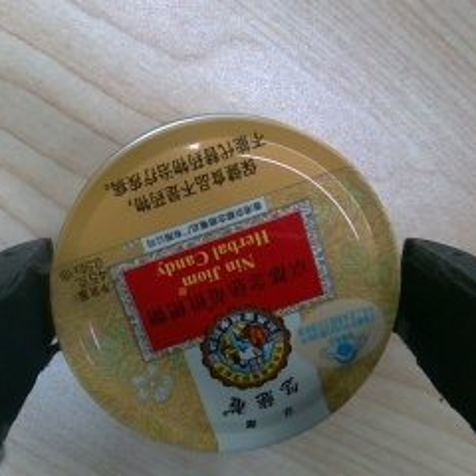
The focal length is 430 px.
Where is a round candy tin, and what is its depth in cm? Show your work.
Position in the image: (225, 272)
Edges: (52, 282), (397, 282)
Size in the image = 397 - 52 = 345 px
True size ~ 6.0 cm
Depth = focal length * true size / size in the image = 430 * 6.0 / 345 = 7.5 cm
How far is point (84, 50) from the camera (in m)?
0.10
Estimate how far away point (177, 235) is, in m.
0.07
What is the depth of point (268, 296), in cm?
7.4
